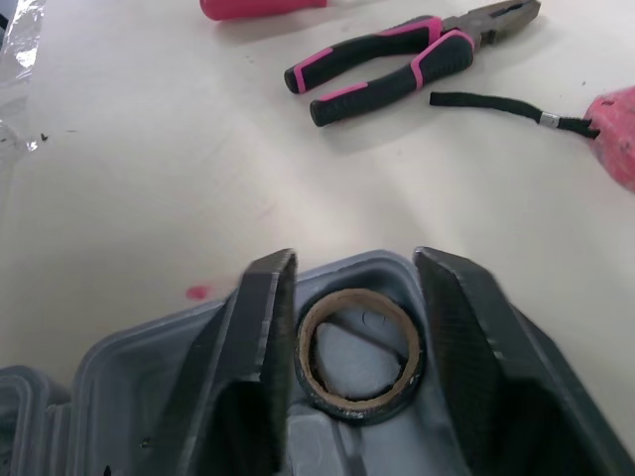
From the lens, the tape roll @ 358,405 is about 0.12 metres away.
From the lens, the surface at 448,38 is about 0.20 metres away.
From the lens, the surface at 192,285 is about 0.16 metres away.
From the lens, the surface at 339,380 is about 0.12 metres away.
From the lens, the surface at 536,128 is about 0.19 metres away.
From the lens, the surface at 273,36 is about 0.26 metres away.
